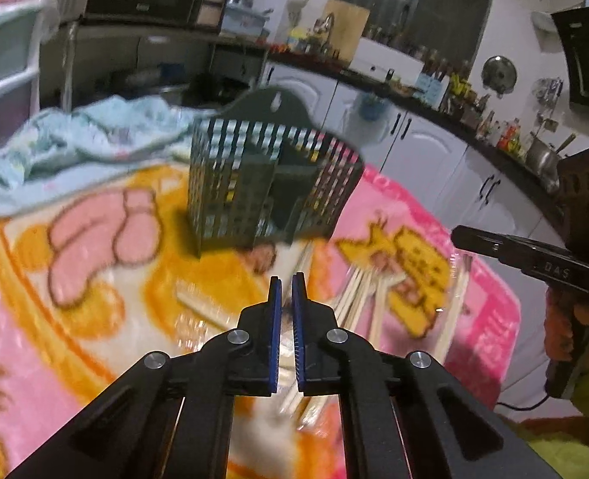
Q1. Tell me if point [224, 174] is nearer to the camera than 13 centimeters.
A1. no

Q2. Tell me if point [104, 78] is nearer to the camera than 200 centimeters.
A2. yes

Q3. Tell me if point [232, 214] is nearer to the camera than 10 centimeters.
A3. no

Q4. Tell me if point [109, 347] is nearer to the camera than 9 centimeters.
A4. no

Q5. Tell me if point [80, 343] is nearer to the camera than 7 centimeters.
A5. no

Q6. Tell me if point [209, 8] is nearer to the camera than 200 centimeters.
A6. yes

